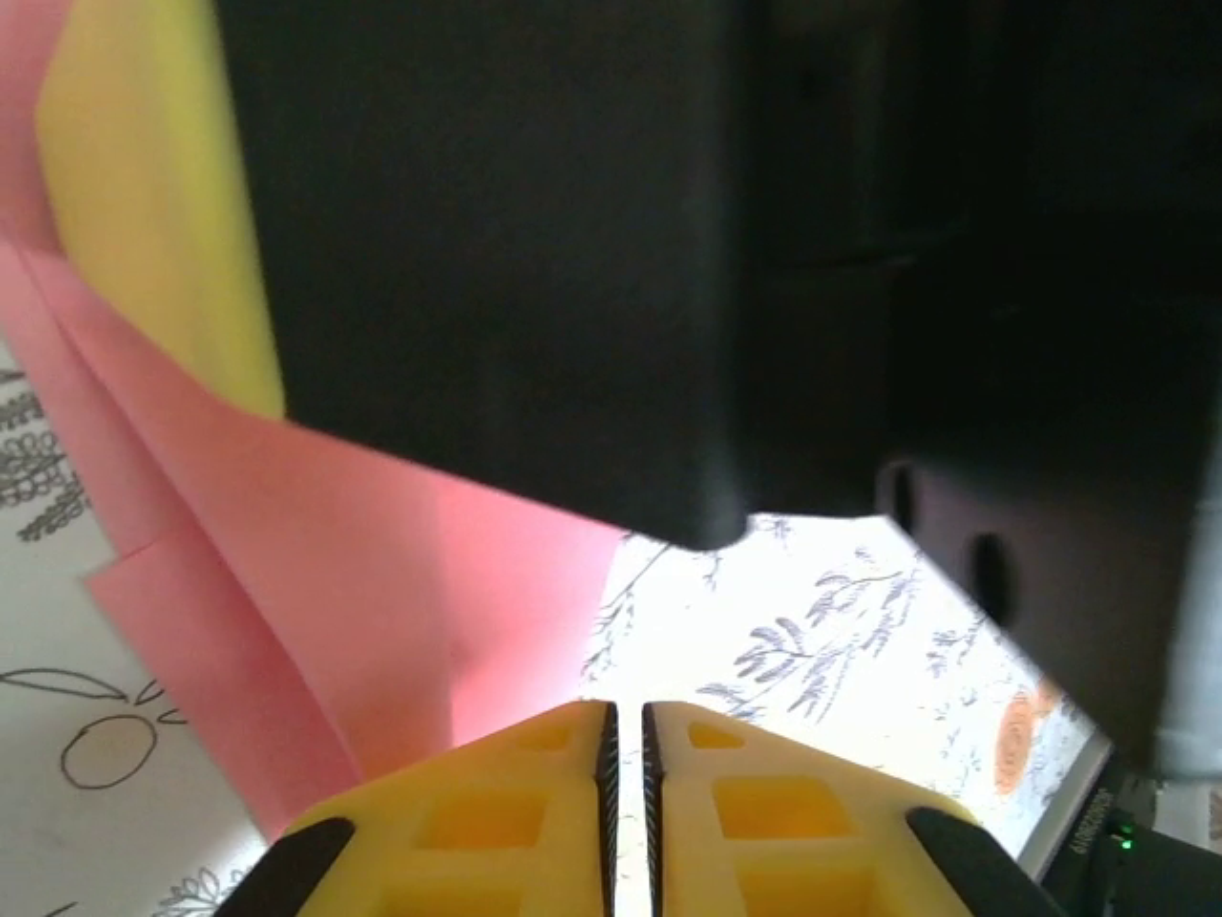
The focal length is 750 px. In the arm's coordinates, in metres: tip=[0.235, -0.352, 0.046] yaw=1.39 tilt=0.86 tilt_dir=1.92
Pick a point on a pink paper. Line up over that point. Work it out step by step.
Pink paper: pixel (172, 597)
Spot straight below the gripper: (496, 676)
Gap right in the image ≈ -0.043 m
Gap up in the image ≈ 0.021 m
Image right, in the arm's axes = (cos(yaw), sin(yaw)) = (cos(1.39), sin(1.39)) = (0.180, 0.984)
Image up, in the arm's axes = (-sin(yaw), cos(yaw)) = (-0.984, 0.180)
Move = gap right × image right + gap up × image up = -0.043 × (0.180, 0.984) + 0.021 × (-0.984, 0.180) = (-0.028, -0.039) m
New position = tip + move = (0.235, -0.352) + (-0.028, -0.039) = (0.207, -0.391) m
Length of the move = √((-0.028)² + (-0.039)²) = 0.048 m
Lined up before moving (within 0.02 m)? 0.048 ≥ 0.02, so no
